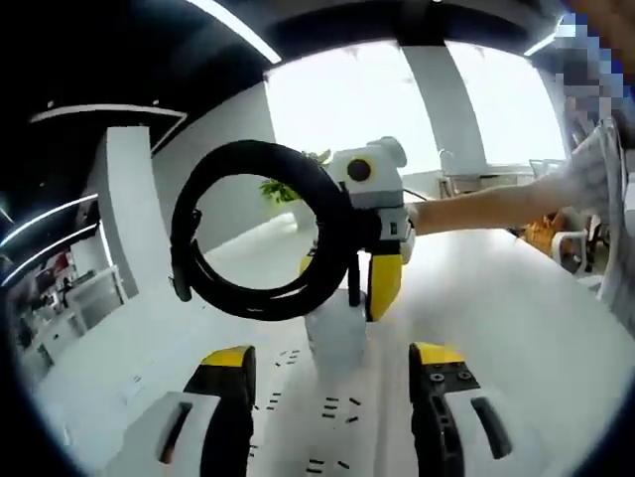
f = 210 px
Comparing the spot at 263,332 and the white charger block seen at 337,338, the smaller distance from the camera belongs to the white charger block seen at 337,338.
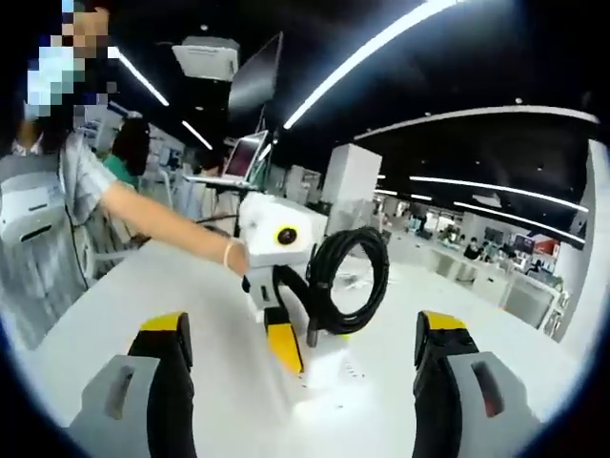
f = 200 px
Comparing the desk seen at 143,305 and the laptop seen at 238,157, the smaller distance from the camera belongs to the desk.
